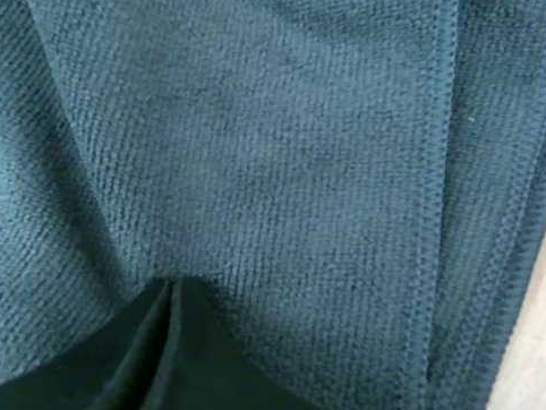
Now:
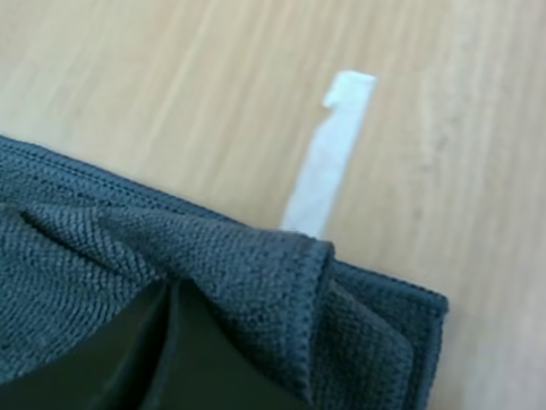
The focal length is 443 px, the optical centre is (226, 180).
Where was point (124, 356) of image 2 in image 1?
on the gripper
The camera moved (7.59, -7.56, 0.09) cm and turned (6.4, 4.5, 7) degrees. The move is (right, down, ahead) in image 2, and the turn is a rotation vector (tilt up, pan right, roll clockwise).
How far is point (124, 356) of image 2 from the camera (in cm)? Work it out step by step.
Same point in image 1: it moves with the camera, so can't triangulate
Estimated depth ≈ 7.3 cm
